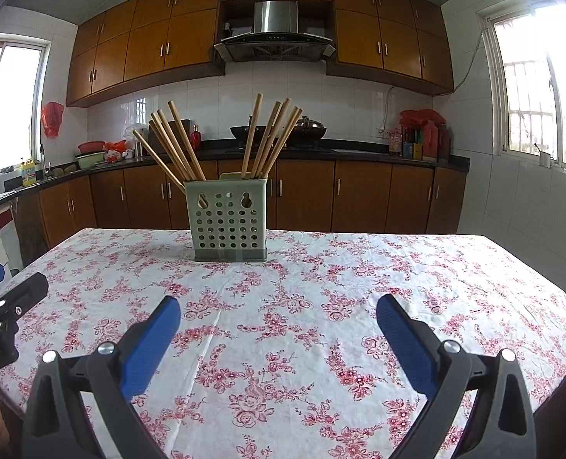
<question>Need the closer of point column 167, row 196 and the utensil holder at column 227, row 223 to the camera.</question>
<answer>the utensil holder at column 227, row 223</answer>
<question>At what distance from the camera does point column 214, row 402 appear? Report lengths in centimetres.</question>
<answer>15.9 cm</answer>
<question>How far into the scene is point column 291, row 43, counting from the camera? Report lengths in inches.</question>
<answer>51.6 in</answer>
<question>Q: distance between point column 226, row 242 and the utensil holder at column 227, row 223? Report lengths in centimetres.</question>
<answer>3.4 cm</answer>
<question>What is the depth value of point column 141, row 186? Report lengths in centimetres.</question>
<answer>147.6 cm</answer>
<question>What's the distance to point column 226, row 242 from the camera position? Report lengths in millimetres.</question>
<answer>390 mm</answer>
